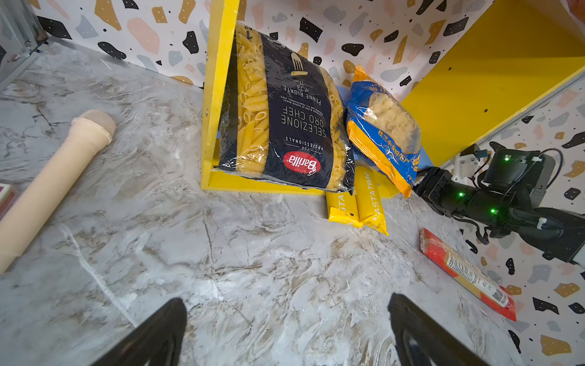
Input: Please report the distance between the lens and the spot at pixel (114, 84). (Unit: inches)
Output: 16.2 inches.
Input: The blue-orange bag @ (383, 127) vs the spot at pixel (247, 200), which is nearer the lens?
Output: The blue-orange bag @ (383, 127).
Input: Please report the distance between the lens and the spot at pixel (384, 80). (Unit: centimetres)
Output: 54.2 centimetres.
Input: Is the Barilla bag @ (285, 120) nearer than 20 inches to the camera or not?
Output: Yes.
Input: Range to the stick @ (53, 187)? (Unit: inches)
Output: 10.7 inches.
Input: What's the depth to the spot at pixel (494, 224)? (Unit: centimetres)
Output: 34.6 centimetres.
